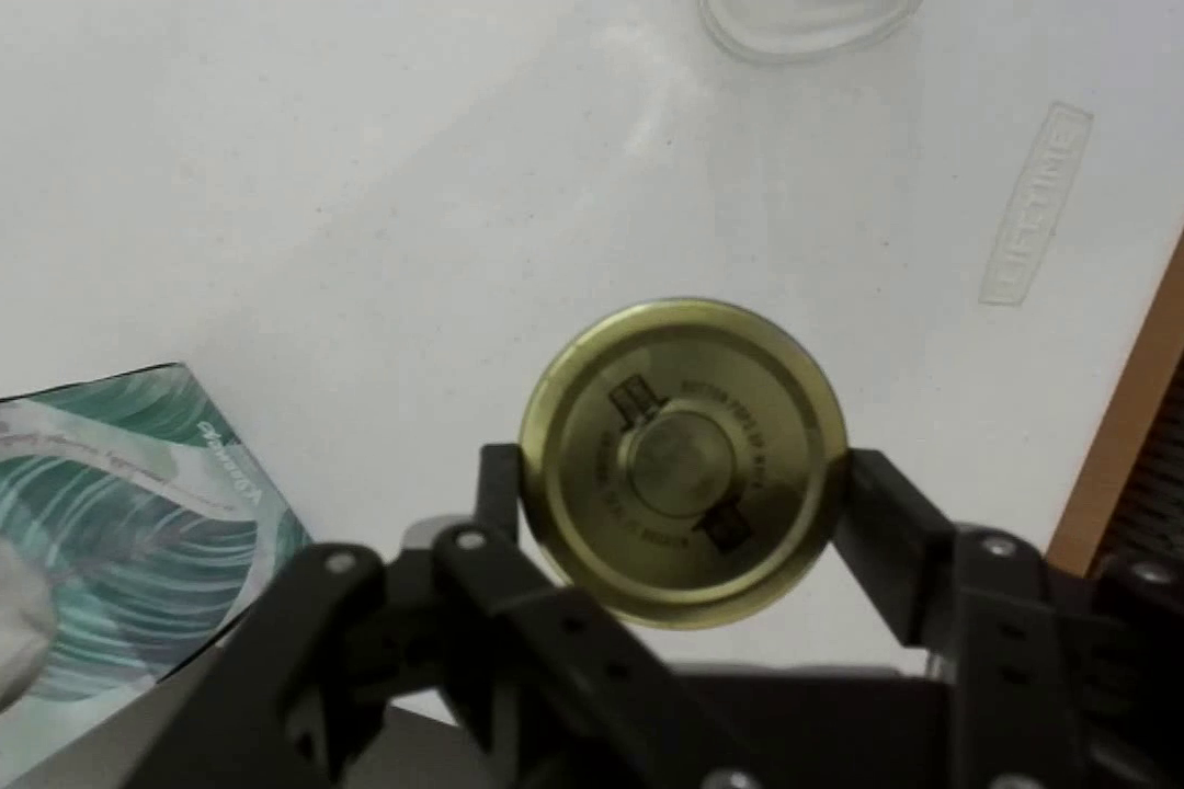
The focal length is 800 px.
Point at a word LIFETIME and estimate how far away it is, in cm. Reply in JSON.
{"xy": [1039, 204], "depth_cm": 30.9}
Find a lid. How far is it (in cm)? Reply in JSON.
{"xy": [682, 465], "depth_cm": 16.2}
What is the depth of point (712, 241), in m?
0.33
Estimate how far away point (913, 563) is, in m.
0.13
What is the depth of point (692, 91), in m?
0.32
